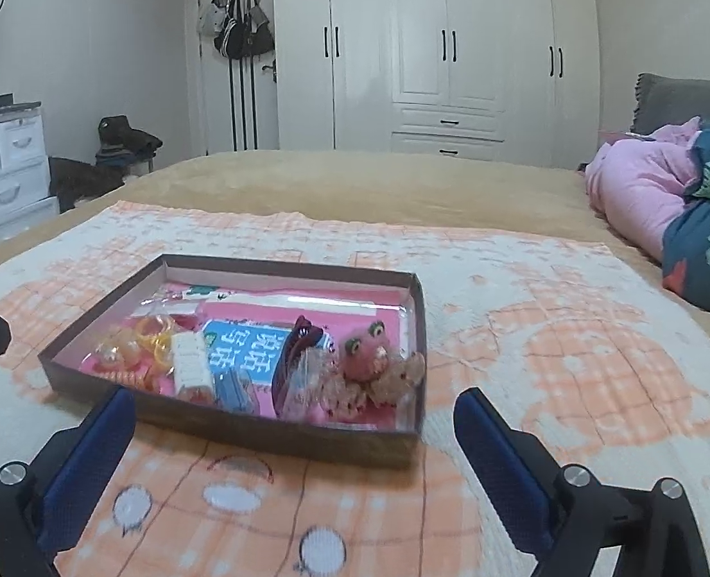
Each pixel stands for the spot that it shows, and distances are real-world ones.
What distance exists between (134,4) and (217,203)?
8.407 feet

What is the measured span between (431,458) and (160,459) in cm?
18.1

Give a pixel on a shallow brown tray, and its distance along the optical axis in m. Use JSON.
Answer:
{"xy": [233, 428], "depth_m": 0.232}

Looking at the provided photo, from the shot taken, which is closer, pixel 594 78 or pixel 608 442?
pixel 608 442

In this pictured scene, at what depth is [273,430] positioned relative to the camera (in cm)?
22.7

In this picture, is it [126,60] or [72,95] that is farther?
[126,60]

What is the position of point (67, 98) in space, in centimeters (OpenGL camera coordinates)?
(-163.1, 113.1, -164.6)

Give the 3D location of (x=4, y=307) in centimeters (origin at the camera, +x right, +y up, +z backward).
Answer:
(-44.4, -2.7, -35.5)

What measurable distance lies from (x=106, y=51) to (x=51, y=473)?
2.870 meters

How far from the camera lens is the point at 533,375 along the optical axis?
0.320m

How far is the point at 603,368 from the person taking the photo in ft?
1.068

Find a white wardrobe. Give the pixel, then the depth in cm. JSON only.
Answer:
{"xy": [440, 40], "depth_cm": 225.1}

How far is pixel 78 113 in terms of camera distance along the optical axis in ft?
5.809

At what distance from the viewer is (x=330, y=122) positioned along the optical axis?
2.572 m

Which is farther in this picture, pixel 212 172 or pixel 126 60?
pixel 126 60

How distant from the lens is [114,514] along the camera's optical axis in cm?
17.2

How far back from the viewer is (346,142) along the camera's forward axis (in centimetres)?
262.7

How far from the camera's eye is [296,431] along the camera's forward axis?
0.226 m

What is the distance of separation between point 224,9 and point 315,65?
1.179m
